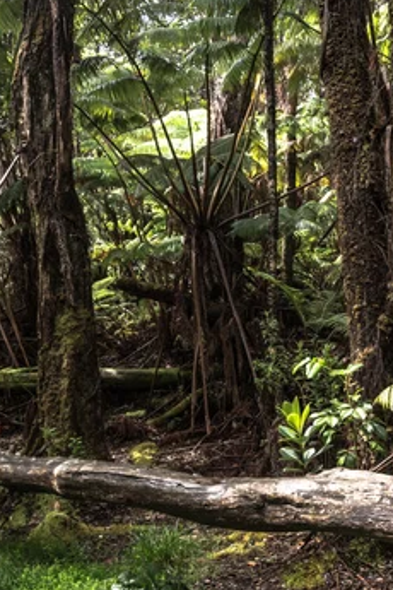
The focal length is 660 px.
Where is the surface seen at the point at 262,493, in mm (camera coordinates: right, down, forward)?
(328, 988, 3230)

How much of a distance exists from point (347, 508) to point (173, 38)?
5.26 meters

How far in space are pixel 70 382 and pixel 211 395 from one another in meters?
2.16

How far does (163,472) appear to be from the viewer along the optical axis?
144 inches

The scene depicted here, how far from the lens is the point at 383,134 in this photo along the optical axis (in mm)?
3763

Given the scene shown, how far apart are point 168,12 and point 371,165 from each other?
4.29 meters

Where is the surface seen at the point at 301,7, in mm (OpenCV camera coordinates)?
(1079, -2922, 6792)

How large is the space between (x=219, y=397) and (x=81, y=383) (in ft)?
6.88

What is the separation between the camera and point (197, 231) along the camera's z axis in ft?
21.6

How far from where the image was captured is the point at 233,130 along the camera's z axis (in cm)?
775

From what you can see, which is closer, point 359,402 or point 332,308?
point 359,402

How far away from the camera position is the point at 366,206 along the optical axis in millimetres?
3767

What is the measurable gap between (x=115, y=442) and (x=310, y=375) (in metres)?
3.63

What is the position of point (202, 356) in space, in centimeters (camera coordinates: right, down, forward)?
(6, 59, 633)

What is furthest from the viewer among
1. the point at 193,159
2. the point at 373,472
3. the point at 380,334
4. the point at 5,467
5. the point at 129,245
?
the point at 129,245

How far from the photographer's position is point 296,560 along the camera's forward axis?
368 cm

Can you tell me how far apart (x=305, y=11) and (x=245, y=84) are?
0.96m

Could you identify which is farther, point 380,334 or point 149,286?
point 149,286

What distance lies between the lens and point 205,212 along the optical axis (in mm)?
6526

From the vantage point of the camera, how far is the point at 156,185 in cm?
734

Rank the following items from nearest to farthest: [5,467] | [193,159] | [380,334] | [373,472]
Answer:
[373,472], [380,334], [5,467], [193,159]

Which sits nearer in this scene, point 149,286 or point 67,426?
point 67,426

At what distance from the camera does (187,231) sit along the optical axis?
6639 millimetres
